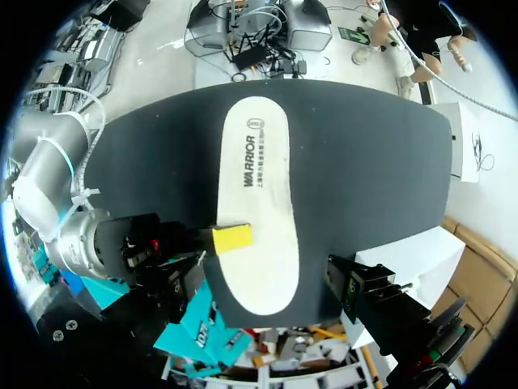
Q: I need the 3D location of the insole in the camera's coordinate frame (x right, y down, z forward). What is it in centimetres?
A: (0.0, 1.9, 16.7)
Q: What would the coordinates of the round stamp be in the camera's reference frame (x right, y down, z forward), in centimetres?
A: (-0.7, -7.5, 15.9)
